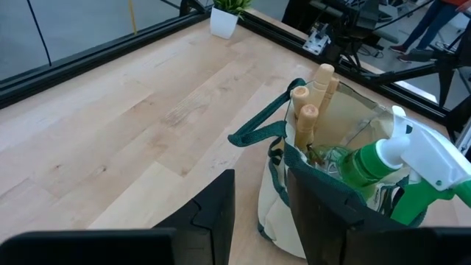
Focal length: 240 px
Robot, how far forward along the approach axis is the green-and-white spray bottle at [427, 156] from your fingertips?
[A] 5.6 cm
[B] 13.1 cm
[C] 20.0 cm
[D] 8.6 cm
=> [A] 5.6 cm
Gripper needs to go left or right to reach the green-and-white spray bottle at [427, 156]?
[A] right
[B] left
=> [A] right
